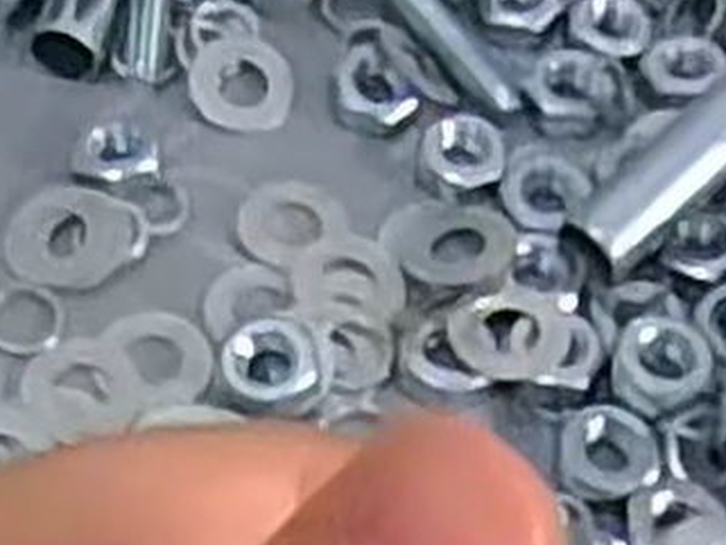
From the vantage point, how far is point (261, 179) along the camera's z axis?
0.869ft

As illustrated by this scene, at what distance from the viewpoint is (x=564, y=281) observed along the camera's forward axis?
255 millimetres

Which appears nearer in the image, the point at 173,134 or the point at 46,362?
the point at 46,362

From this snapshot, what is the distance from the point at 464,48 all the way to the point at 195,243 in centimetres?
5.4

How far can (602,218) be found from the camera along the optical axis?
25.3 centimetres

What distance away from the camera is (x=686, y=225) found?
262 mm

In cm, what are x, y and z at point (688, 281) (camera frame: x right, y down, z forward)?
(4.6, 0.1, 25.7)

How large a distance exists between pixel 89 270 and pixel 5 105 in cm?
3.4

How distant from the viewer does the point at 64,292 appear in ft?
0.82

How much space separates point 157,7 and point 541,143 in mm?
63

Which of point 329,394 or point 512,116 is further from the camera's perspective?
point 512,116

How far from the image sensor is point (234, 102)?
0.27 metres

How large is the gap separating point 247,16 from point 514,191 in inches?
2.07

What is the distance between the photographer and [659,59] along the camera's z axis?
0.28 m

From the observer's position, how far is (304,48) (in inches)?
11.05

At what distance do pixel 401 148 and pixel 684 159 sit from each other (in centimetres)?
4.2

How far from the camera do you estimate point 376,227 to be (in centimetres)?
26.2

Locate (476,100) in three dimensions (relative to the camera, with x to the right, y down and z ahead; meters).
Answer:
(0.017, -0.026, 0.276)

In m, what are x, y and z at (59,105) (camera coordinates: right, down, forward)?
(-0.046, -0.026, 0.269)

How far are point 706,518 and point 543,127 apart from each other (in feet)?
0.23

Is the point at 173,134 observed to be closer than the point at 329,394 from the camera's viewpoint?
No
